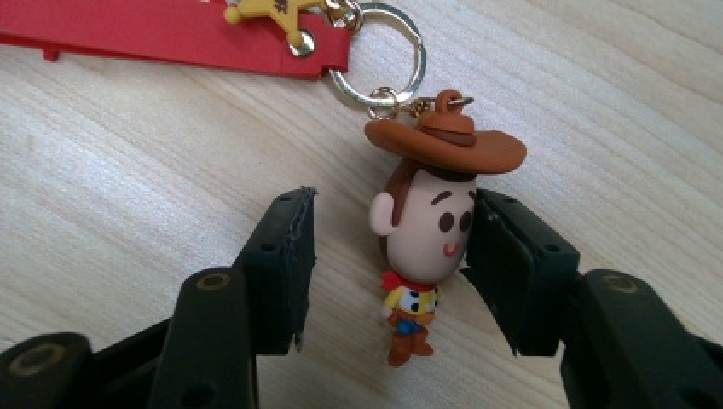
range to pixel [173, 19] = 9.7 centimeters
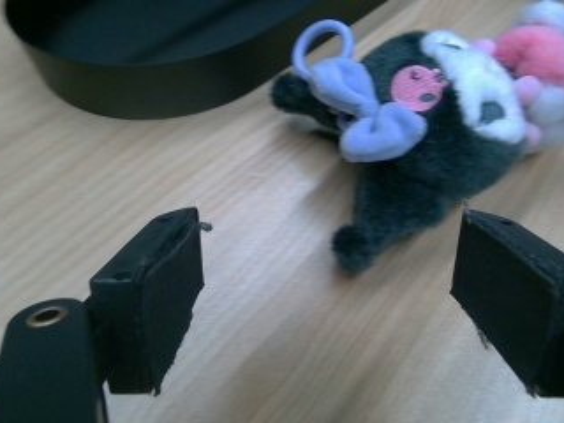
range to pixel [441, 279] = 14.1 centimeters
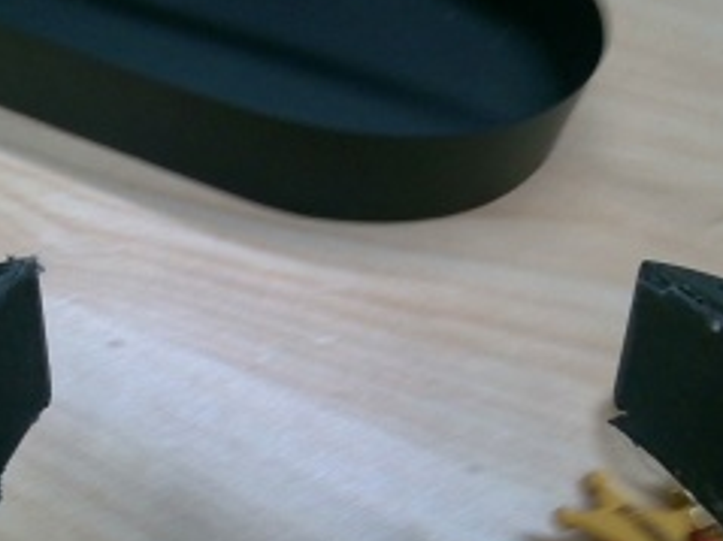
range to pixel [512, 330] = 16.1 centimeters
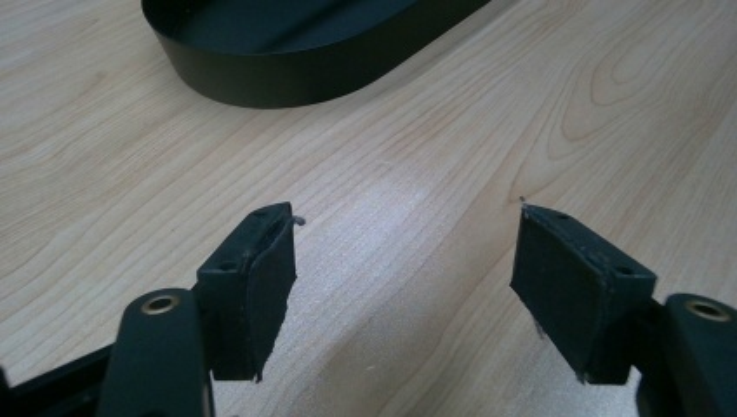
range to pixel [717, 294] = 12.7 centimeters
